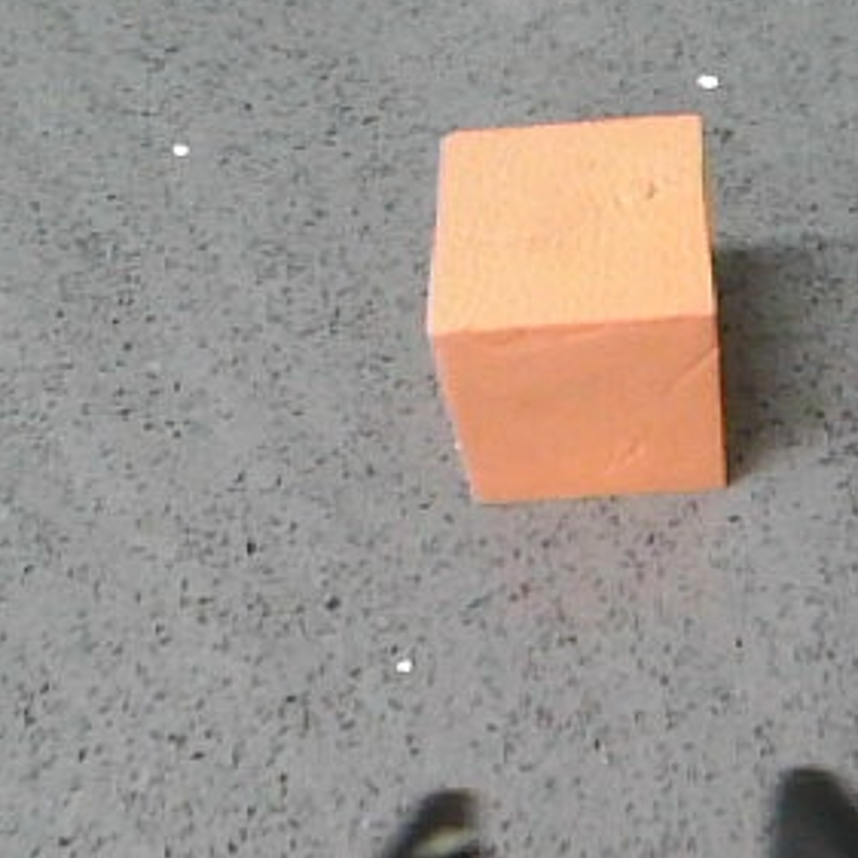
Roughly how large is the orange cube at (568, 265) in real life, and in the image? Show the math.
True size ≈ 8.5 cm
Endpoints: (559, 125), (584, 497)
Size in the image = sqrt((584 - 559)^2 + (497 - 125)^2) = 373 px
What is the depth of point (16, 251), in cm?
41.9
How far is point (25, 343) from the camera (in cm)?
39.8
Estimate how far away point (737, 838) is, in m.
0.302
